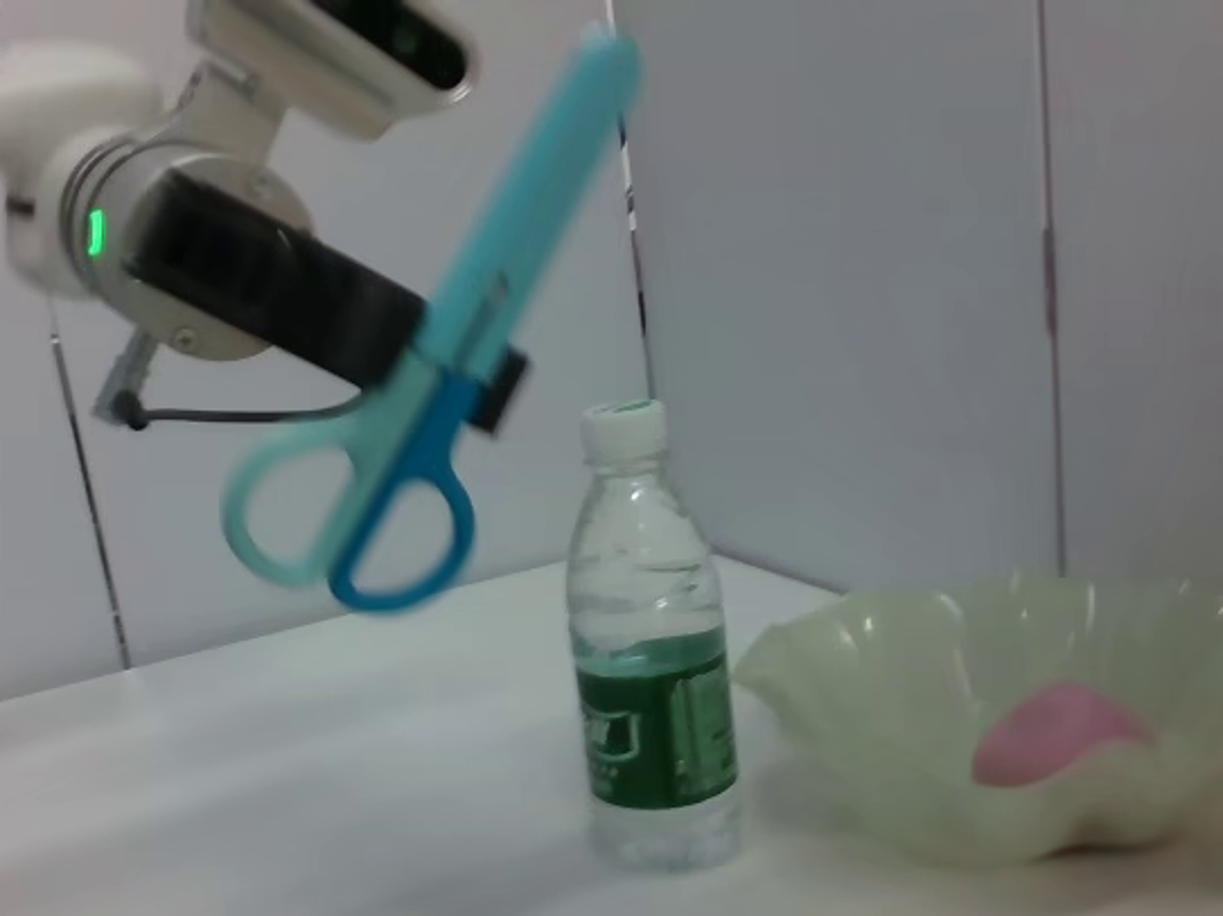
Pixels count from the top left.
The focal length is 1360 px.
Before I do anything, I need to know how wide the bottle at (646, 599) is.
2.2 inches
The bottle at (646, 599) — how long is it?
7.1 inches
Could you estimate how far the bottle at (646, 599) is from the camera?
19.8 inches
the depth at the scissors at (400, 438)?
15.5 inches
